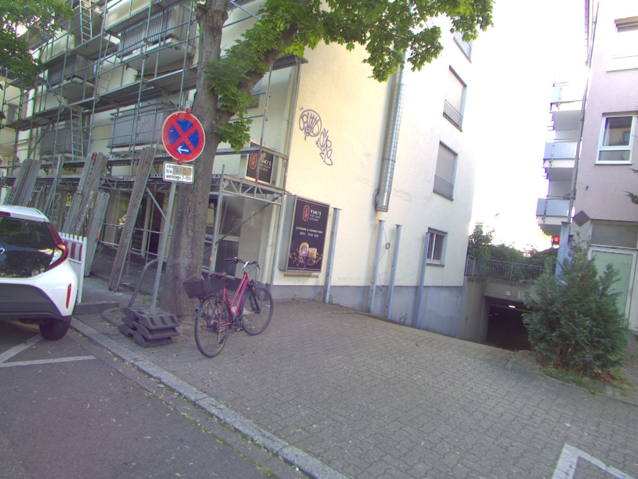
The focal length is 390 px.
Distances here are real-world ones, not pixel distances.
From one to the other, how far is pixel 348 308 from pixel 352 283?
4.06 feet

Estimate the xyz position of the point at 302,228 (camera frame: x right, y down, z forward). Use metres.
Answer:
(-0.35, -0.22, 8.80)

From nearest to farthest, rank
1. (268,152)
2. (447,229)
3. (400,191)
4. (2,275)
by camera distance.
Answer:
1. (2,275)
2. (268,152)
3. (400,191)
4. (447,229)

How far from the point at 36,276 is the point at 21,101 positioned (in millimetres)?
18128

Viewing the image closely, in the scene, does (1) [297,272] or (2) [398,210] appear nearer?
(1) [297,272]

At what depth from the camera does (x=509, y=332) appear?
2891 centimetres

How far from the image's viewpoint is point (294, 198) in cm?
861

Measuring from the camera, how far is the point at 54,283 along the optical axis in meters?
4.45

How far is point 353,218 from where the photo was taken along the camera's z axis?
10.7 meters

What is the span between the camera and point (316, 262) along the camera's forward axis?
9.28m

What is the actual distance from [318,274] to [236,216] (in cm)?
244

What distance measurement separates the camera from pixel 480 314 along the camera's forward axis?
20.8 meters

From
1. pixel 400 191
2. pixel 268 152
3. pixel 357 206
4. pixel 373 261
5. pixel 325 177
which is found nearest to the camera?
pixel 268 152

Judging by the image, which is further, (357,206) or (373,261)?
(373,261)

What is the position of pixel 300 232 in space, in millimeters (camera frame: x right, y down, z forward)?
(-416, -152, 8754)

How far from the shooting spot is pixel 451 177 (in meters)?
15.9

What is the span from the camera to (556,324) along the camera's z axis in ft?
18.8

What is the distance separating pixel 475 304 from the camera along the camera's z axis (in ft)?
64.4

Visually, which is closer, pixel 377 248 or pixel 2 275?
pixel 2 275

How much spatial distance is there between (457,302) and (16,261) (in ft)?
54.5

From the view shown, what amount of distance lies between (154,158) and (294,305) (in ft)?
14.4

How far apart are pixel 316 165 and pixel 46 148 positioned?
13.7 metres

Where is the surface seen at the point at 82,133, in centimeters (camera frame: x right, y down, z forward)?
(-902, -390, 1532)
